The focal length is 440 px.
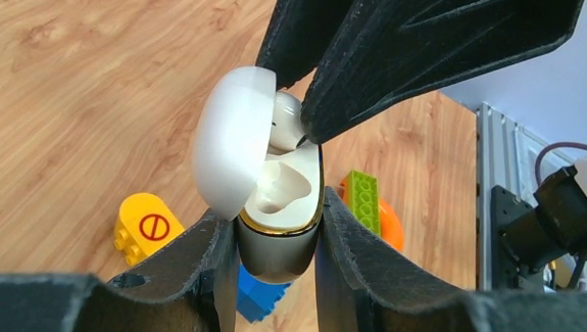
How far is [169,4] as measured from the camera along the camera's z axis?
57.3cm

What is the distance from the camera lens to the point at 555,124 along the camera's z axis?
2.587ft

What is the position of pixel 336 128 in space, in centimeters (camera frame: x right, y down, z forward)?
(1.1, -1.0, 11.7)

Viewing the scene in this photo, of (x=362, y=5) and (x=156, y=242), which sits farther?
(x=156, y=242)

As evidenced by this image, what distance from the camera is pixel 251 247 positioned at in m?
0.11

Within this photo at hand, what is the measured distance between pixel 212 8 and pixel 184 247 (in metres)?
0.57

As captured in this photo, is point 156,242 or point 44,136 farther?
point 44,136

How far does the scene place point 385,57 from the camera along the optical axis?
0.11m

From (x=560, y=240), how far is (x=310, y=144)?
48.6 cm

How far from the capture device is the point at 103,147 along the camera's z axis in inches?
16.03

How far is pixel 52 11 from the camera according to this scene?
1.564 feet

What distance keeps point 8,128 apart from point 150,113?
0.421 feet

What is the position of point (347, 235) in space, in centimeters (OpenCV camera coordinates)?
(1.3, 1.6, 10.5)

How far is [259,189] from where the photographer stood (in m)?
0.11

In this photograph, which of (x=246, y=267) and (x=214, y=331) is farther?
(x=246, y=267)

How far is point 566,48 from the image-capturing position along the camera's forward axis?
2.286 feet

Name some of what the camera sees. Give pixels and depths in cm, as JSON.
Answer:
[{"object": "white charging case", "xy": [279, 250], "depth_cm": 10.8}, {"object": "white earbud", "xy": [285, 119], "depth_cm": 12.3}]

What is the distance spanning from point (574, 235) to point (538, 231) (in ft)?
0.17
